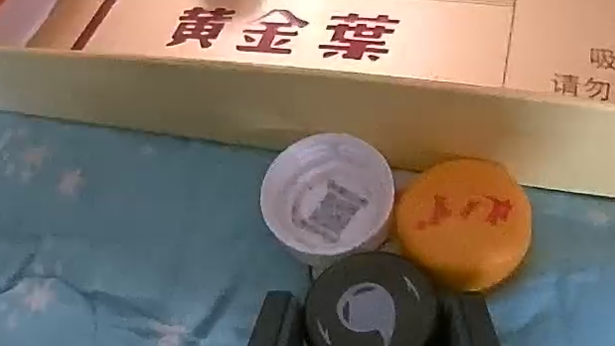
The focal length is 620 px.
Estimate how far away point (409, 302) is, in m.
0.119
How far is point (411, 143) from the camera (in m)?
0.142
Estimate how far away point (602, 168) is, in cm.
13.2
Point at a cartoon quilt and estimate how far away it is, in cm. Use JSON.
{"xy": [90, 266], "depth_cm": 14.6}
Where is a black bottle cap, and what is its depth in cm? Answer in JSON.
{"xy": [372, 334], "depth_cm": 11.6}
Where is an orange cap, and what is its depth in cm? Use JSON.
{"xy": [464, 222], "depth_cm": 13.0}
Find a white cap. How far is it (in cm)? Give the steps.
Pixel: (328, 198)
Edge pixels: (262, 212), (394, 179)
Size in pixels = √((394 − 262)² + (212 − 179)²) = 136 px
Physical size ≈ 3.1 cm
Depth = focal length × physical size ÷ size in pixels = 620 × 3.1 ÷ 136 = 14.1 cm
